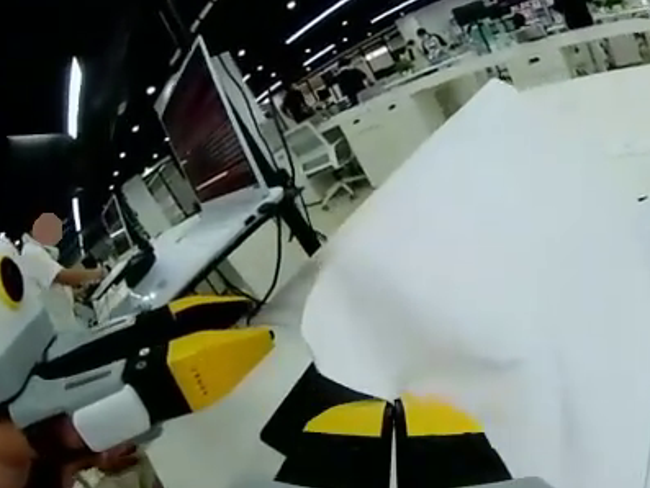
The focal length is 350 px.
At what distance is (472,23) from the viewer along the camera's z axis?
4.13m

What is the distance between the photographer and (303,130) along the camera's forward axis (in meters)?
3.21

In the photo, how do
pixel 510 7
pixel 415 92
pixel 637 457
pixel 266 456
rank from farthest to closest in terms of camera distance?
pixel 510 7
pixel 415 92
pixel 266 456
pixel 637 457

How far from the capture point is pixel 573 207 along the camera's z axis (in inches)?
11.27

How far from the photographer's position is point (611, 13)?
251.7cm

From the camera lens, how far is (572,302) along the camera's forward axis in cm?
20.0

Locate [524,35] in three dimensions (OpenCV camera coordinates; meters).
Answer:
(2.083, -2.367, 2.842)

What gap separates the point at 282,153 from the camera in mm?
3573

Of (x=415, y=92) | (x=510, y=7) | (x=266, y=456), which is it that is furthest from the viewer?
(x=510, y=7)

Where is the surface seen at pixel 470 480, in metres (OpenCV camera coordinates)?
(0.028, 0.050, 0.055)

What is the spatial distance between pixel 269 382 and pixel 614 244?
356 millimetres

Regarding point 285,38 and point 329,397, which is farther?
point 285,38

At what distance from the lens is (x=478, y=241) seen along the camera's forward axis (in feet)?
1.12

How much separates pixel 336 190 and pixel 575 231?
3185 mm

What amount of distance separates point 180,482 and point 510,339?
0.34 metres

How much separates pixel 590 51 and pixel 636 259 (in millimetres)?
4628

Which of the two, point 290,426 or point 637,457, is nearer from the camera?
point 637,457

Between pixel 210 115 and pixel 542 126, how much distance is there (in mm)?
566

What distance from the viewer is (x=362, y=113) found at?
272.6 centimetres

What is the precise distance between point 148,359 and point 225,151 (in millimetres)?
400

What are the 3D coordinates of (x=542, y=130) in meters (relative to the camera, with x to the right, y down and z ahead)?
(0.381, -0.211, 0.507)

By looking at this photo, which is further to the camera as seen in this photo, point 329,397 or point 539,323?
point 329,397

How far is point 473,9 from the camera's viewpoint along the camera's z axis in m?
4.03
